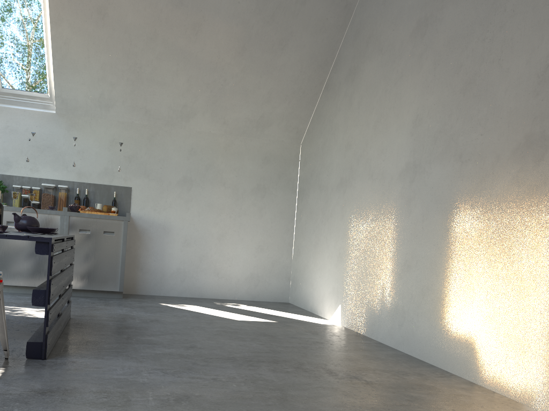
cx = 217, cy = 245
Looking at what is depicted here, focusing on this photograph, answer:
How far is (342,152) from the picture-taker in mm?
5569

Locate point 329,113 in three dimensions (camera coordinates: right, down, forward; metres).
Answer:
(1.47, -1.70, 6.02)

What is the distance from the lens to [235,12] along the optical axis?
542 cm

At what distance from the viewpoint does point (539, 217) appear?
9.47ft

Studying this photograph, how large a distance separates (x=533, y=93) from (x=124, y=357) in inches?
126

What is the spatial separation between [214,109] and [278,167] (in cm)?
126

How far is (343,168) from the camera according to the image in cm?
551

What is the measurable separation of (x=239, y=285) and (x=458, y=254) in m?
3.62

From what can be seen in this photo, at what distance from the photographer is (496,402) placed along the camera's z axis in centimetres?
291

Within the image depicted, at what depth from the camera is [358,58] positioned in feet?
17.5

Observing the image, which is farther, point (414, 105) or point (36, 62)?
point (36, 62)

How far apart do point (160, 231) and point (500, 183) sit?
170 inches

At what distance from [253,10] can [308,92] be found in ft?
4.41

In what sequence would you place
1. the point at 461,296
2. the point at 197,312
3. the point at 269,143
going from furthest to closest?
1. the point at 269,143
2. the point at 197,312
3. the point at 461,296

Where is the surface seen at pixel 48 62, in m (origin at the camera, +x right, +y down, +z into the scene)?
(-2.07, -2.29, 5.85)

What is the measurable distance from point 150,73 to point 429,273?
4062 mm

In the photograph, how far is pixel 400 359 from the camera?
12.7 ft

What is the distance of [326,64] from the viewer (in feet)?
19.7

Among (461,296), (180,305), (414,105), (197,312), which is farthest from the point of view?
(180,305)

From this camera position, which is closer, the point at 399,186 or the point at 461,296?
the point at 461,296

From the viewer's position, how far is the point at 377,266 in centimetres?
466

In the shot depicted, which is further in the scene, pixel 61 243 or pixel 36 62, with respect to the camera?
pixel 36 62

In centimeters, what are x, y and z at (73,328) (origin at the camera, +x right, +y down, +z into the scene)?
(-124, 71, 404)
